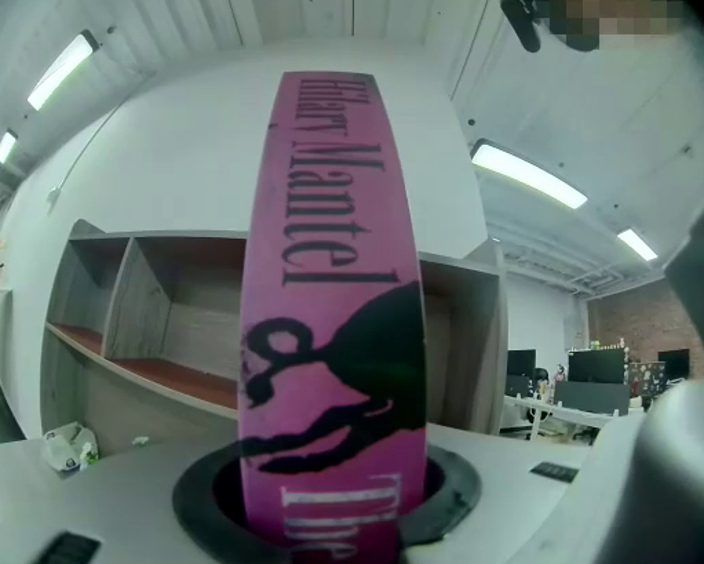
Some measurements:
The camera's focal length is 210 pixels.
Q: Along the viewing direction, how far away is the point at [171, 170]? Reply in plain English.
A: The camera sees the point at [171, 170] at a depth of 0.459 meters.
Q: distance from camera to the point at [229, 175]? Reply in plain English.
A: The distance between the camera and the point at [229, 175] comes out to 0.451 meters.
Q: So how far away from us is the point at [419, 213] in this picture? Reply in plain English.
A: The z-distance from the camera to the point at [419, 213] is 0.439 meters.
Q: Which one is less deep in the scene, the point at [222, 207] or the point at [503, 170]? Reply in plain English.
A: In the comparison between the point at [222, 207] and the point at [503, 170], the closer to the camera is the point at [222, 207].
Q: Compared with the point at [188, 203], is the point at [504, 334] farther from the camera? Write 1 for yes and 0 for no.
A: 0
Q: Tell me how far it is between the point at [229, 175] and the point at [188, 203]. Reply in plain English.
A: The distance from the point at [229, 175] to the point at [188, 203] is 0.126 meters.
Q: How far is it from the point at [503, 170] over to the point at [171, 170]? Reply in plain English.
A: The Euclidean distance from the point at [503, 170] to the point at [171, 170] measures 1.908 meters.
